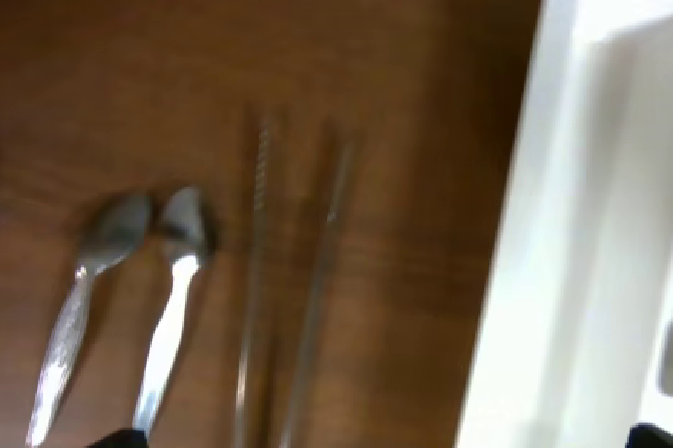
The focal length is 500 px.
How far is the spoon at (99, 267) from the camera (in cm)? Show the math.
Physical size ≈ 10.9 cm
Edges: (35, 398), (135, 194)
Apparent size = √((135 − 35)² + (398 − 194)²) = 227 px
Depth = focal length × physical size ÷ apparent size = 500 × 10.9 ÷ 227 = 24.0 cm
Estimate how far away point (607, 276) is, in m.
0.28
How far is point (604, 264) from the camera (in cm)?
28.2
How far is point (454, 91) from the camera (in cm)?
27.0
